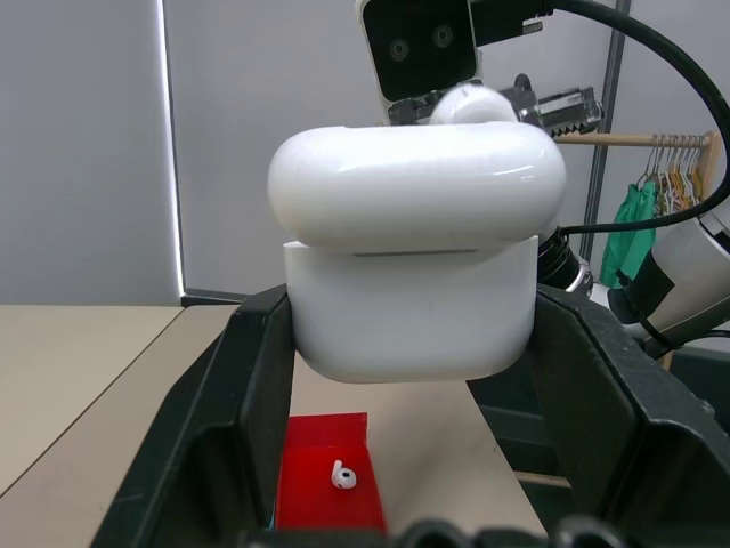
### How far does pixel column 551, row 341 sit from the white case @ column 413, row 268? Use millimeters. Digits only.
30

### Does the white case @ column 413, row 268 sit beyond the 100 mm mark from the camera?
no

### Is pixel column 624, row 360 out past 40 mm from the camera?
yes

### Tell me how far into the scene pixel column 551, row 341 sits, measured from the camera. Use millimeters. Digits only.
85

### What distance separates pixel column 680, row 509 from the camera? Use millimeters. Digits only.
59

